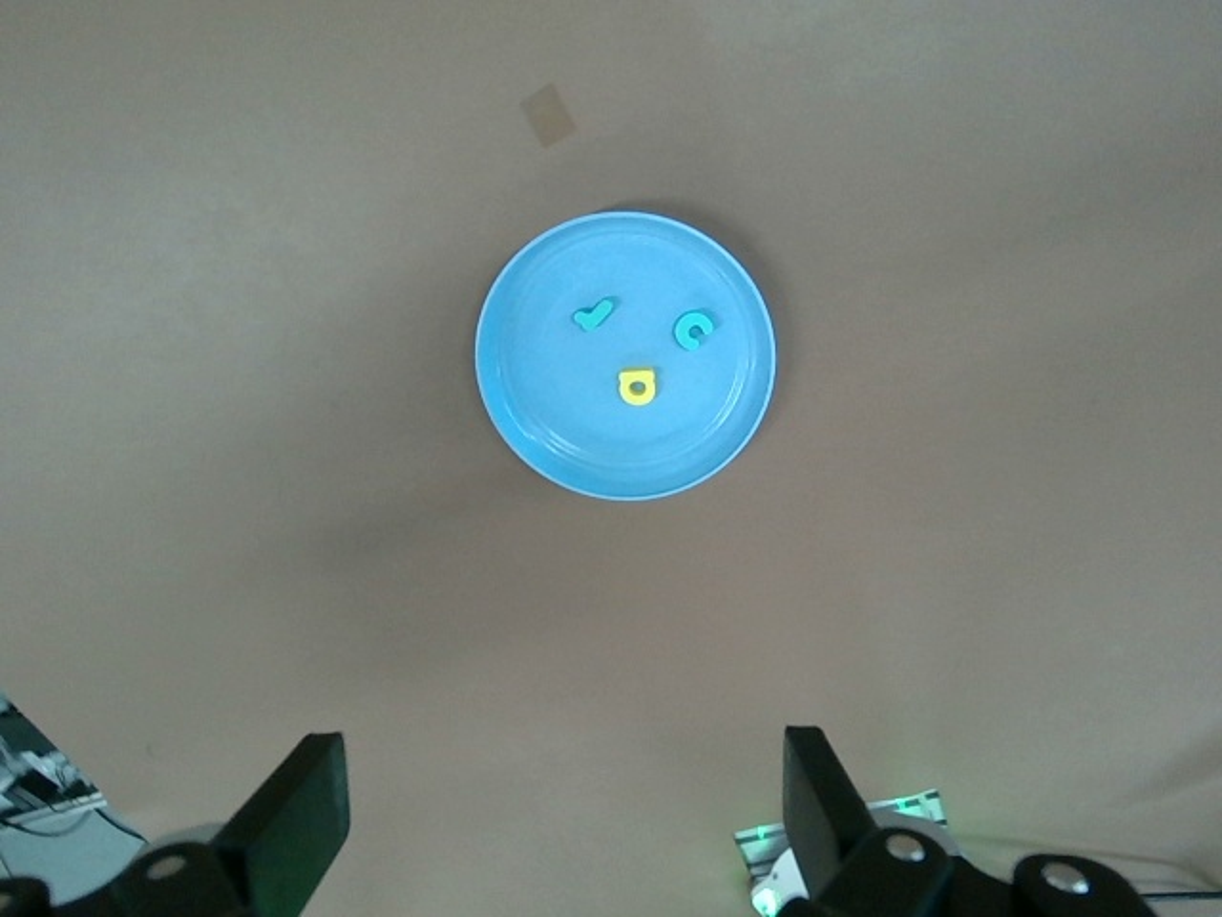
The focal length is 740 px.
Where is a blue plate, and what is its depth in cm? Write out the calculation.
Location: (556, 430)
Edges: (476, 356), (776, 356)
Size in the image = 776 - 476 = 300 px
Real size ≈ 19.7 cm
Depth = focal length × real size / size in the image = 740 × 19.7 / 300 = 48.6 cm
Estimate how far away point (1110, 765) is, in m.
0.65
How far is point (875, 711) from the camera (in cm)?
63.3
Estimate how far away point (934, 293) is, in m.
0.48
